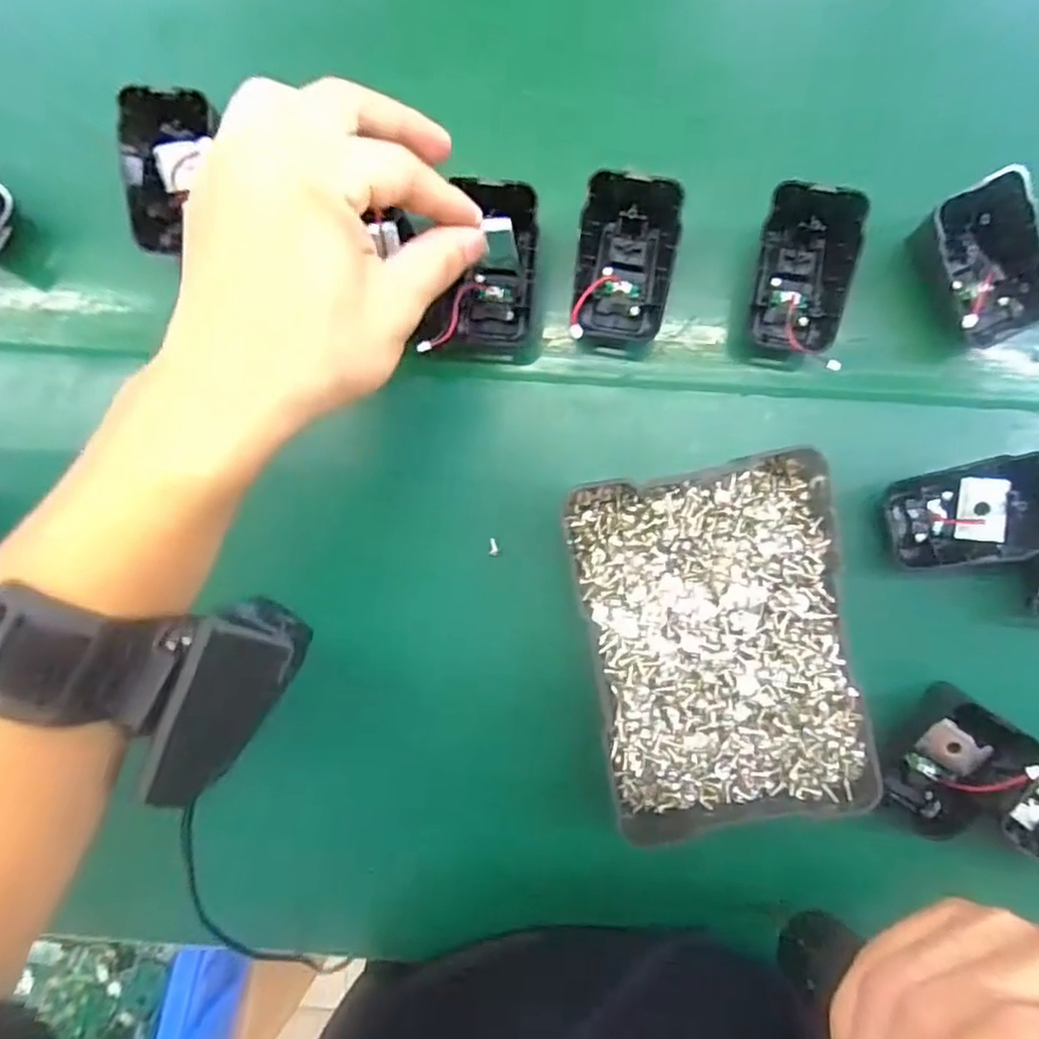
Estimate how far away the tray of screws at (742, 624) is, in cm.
30.7
